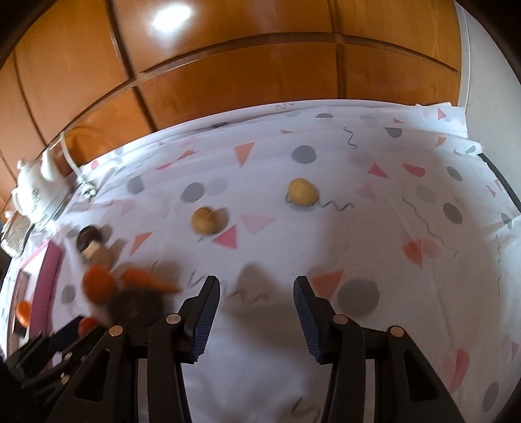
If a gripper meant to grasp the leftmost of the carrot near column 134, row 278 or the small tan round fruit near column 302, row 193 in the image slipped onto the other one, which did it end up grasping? the small tan round fruit
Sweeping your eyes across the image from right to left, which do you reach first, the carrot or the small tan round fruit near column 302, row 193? the small tan round fruit
